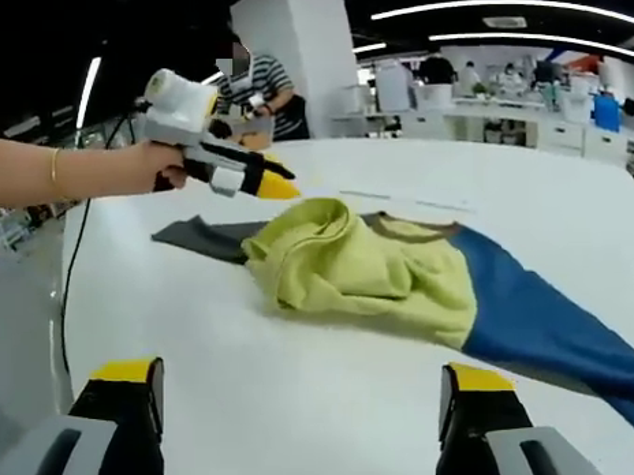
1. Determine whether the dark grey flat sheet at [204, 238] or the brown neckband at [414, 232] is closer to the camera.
the brown neckband
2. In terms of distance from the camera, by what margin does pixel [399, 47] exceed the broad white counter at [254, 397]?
478.6 cm
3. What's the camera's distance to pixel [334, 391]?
18.9 cm
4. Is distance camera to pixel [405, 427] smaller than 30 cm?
yes
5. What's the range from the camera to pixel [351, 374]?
20.2 cm
